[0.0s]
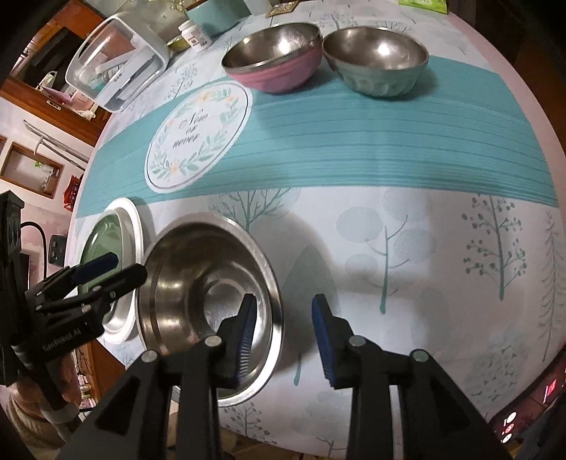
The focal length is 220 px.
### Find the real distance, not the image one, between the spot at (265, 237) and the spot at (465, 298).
7.2 in

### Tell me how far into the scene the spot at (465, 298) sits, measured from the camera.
4.9 in

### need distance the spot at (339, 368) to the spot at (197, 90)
16.8 in

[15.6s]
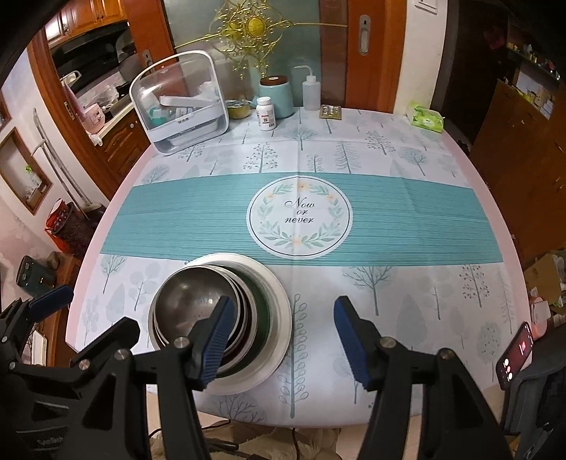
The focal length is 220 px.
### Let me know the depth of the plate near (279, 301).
12.2 in

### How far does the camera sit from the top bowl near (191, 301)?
9.5 in

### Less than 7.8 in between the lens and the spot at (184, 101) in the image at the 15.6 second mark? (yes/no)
no

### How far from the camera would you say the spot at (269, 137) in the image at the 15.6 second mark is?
22.3 in

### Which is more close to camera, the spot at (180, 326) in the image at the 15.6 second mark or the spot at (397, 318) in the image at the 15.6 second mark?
the spot at (180, 326) in the image at the 15.6 second mark

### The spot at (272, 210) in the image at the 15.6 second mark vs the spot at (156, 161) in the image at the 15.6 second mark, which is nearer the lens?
the spot at (272, 210) in the image at the 15.6 second mark

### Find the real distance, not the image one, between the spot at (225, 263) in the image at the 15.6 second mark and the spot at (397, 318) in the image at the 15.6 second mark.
11.5 in

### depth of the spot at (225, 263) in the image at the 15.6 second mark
13.4 in

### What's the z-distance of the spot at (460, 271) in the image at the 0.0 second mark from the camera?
5.1 in

